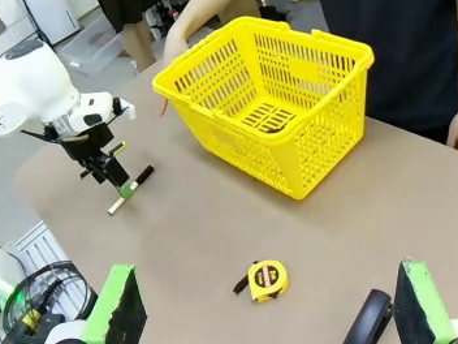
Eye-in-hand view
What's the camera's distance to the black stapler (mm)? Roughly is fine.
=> 553 mm
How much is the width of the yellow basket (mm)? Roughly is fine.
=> 372 mm
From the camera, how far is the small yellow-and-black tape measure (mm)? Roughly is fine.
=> 684 mm
